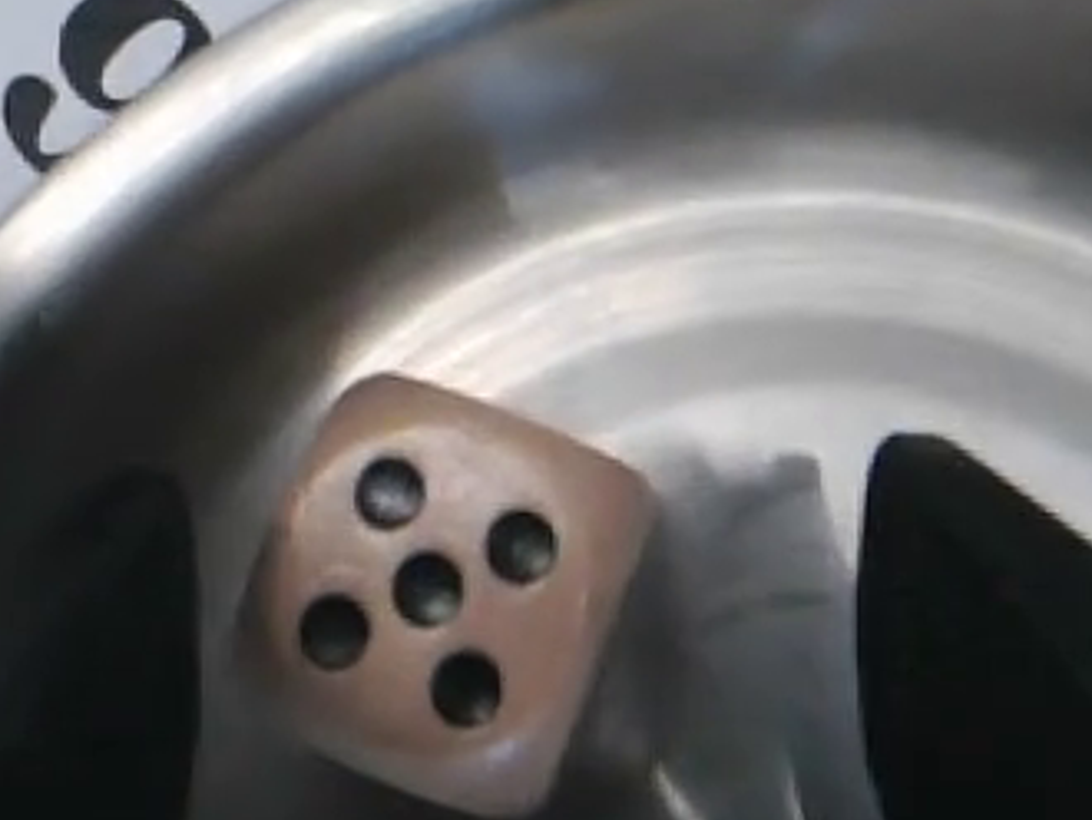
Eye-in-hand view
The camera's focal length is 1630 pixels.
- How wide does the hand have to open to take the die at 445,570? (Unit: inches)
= 1.1
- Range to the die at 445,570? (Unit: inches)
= 5.1
